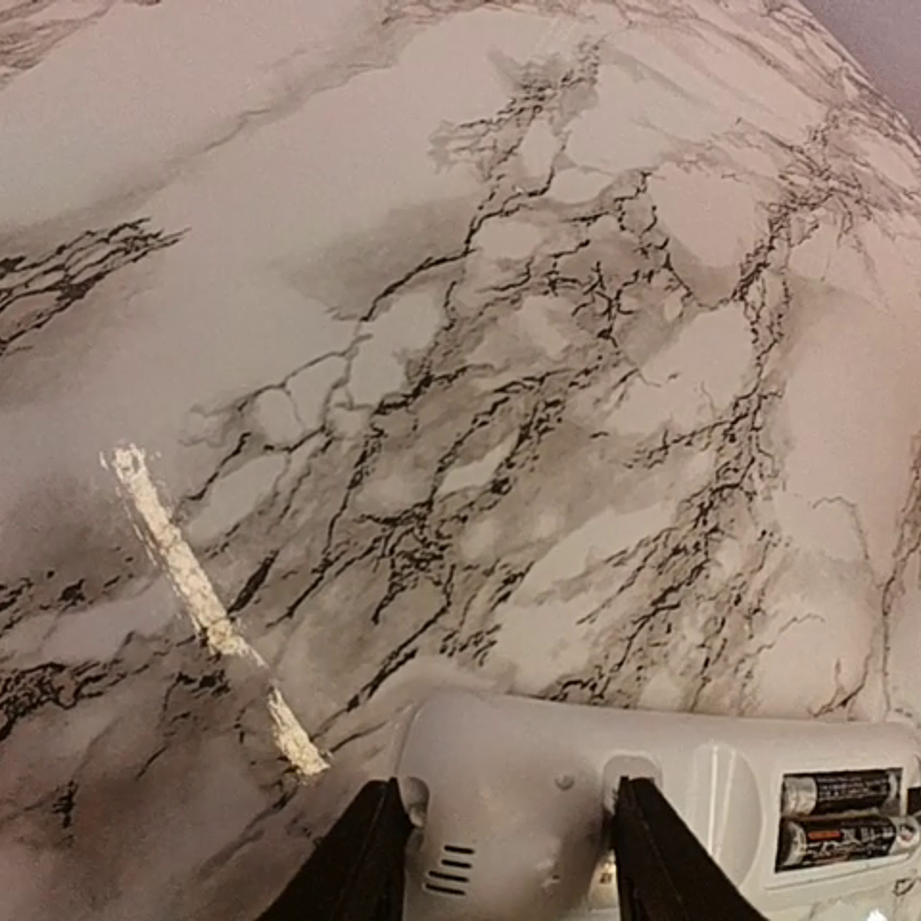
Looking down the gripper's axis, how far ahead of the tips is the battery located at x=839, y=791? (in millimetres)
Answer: That'd be 17 millimetres.
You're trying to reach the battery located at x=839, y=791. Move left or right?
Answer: Right, no doubt.
